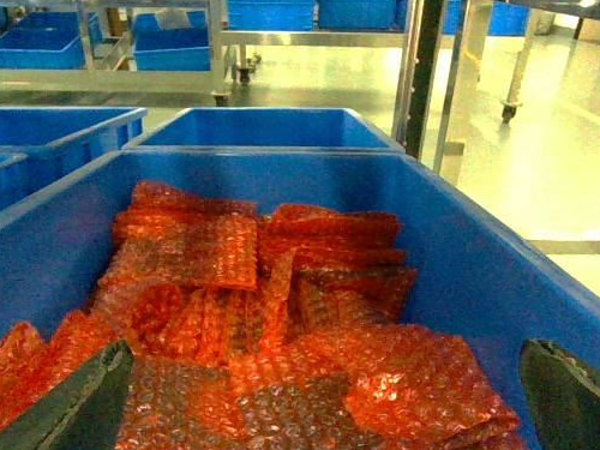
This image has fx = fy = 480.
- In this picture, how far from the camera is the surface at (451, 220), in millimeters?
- 399 millimeters
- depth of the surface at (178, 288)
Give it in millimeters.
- 371 millimeters
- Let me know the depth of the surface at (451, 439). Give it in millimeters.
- 243 millimeters
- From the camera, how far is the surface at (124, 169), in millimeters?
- 548 millimeters
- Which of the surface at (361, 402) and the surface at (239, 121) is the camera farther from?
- The surface at (239, 121)
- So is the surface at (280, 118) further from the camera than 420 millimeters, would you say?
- Yes
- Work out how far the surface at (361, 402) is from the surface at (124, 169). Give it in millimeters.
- 405 millimeters
